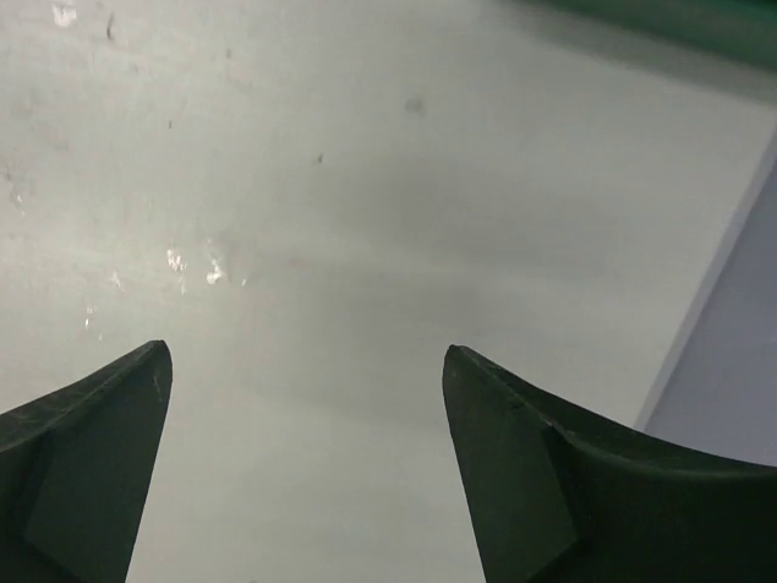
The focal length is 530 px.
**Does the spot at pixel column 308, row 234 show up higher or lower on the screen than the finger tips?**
Higher.

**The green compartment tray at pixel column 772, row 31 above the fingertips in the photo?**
Yes.

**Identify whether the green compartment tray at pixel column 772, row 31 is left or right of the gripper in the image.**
Right.

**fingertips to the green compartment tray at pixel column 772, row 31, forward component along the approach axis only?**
166 millimeters.

